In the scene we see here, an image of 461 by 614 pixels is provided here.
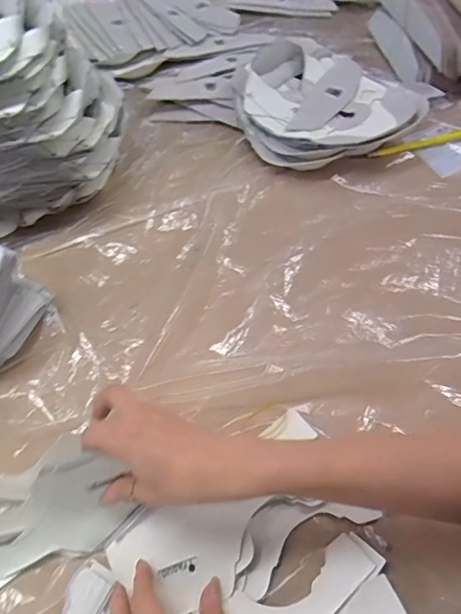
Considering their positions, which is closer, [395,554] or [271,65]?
[395,554]

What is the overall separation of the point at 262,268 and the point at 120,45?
48.0cm

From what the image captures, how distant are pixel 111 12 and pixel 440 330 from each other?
29.64 inches

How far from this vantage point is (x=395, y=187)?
61.8 cm

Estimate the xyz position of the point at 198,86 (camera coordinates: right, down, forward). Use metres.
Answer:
(-0.049, -0.327, 0.731)

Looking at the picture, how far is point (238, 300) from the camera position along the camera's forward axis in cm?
54.4

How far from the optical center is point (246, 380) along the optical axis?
0.476 metres

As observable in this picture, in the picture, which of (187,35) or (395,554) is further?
(187,35)

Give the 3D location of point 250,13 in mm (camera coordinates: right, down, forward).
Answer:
(35, -513, 864)

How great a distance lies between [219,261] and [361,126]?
25.8 centimetres

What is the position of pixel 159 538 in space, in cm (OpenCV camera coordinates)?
(-6.0, 19.6, 40.4)

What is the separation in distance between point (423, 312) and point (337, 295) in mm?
90

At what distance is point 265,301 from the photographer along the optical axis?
53.7 cm

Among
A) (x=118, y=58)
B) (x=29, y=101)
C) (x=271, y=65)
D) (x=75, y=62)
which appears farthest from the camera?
(x=118, y=58)

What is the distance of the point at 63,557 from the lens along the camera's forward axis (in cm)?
41.4

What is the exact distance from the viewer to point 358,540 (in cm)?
40.5

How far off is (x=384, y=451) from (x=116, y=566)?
0.816ft

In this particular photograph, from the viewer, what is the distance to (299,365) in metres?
0.482

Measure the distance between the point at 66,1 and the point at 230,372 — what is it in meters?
0.750

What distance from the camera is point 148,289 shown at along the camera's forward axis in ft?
1.835

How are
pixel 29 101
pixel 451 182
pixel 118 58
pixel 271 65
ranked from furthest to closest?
pixel 118 58
pixel 271 65
pixel 451 182
pixel 29 101

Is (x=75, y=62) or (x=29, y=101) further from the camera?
(x=75, y=62)

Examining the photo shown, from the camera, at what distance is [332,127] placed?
25.04 inches
